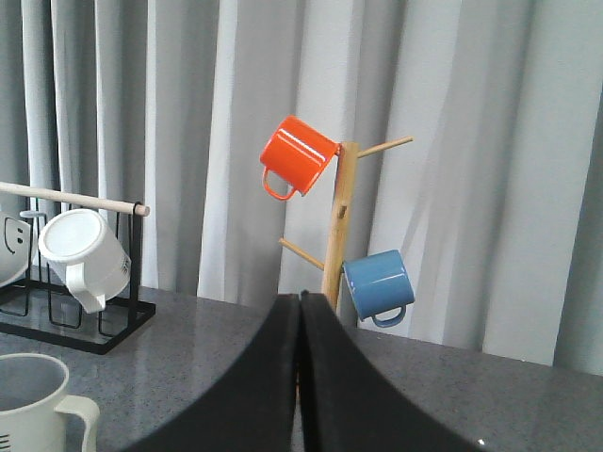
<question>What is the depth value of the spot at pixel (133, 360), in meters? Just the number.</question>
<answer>0.571</answer>
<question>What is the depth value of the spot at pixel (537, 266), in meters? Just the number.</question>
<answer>0.637</answer>
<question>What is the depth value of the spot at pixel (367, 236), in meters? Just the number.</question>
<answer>0.712</answer>
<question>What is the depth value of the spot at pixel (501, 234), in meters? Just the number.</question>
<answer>0.655</answer>
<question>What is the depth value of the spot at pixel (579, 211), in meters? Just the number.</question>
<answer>0.623</answer>
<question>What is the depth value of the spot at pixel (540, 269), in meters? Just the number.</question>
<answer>0.637</answer>
